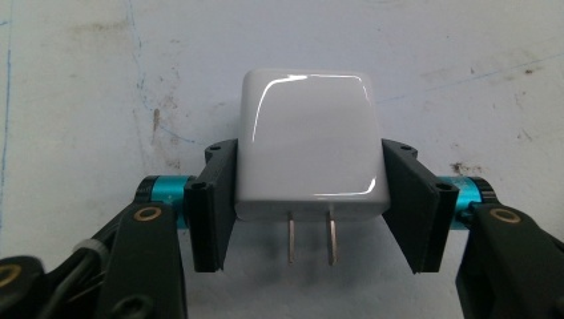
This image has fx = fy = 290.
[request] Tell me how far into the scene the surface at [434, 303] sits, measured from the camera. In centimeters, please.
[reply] 9.7 centimetres
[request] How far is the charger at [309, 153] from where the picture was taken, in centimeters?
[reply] 8.6 centimetres
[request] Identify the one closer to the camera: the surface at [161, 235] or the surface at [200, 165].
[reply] The surface at [161, 235]
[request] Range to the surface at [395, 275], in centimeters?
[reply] 10.0 centimetres
